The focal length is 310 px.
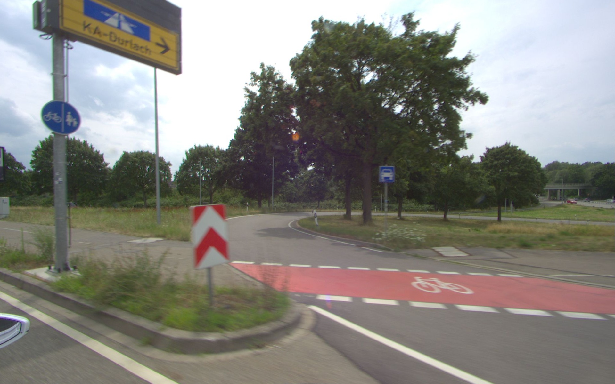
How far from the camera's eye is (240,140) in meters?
45.8

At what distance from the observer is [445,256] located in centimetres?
984

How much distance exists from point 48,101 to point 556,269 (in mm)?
11387

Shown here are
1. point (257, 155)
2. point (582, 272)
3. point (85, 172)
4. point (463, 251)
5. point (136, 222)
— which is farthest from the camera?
point (85, 172)

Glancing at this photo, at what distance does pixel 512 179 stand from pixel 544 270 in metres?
53.0

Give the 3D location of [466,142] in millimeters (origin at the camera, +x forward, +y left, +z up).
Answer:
(20622, -10408, 3483)

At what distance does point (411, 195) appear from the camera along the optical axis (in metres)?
51.6

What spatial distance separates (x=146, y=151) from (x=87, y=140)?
9.12 m

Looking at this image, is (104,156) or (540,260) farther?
(104,156)

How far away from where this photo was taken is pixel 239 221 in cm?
2359

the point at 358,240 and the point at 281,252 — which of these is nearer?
the point at 281,252

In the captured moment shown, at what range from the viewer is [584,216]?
257ft

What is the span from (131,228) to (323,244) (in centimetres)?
807

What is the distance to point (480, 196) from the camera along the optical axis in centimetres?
5002

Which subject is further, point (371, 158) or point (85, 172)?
point (85, 172)

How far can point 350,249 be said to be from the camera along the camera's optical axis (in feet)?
36.4

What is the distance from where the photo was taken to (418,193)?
46.1 meters

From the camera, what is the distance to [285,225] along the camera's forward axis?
2231 centimetres

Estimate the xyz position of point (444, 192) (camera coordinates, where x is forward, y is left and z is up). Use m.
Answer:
(49.78, -21.67, 0.85)

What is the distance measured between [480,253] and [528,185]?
51835mm

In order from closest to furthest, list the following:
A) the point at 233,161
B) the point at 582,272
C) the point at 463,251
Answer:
the point at 582,272, the point at 463,251, the point at 233,161

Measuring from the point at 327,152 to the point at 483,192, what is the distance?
3836 centimetres

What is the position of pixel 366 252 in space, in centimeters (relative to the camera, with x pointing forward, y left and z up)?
(1074, -201, -177)
